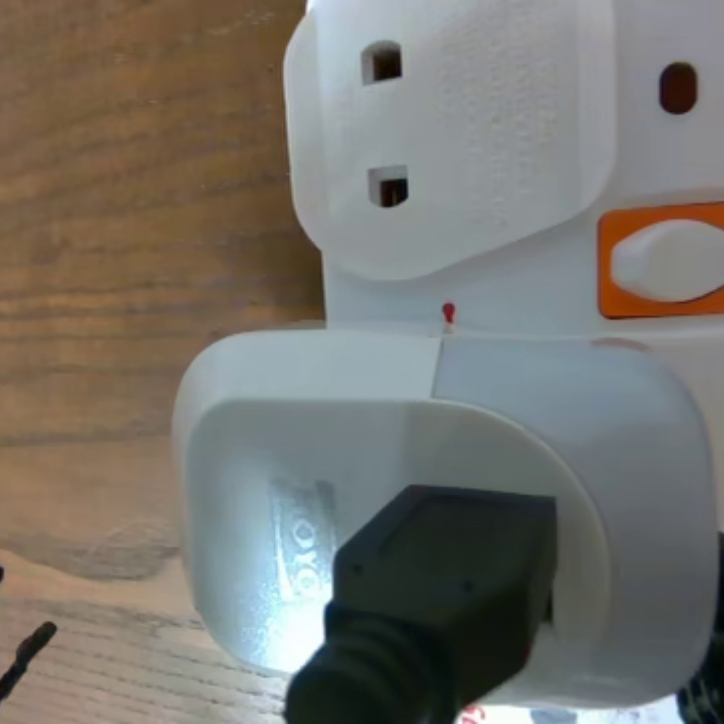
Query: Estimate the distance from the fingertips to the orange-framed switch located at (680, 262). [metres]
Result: Around 0.074 metres
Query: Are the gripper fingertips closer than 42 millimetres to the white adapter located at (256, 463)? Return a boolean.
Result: True
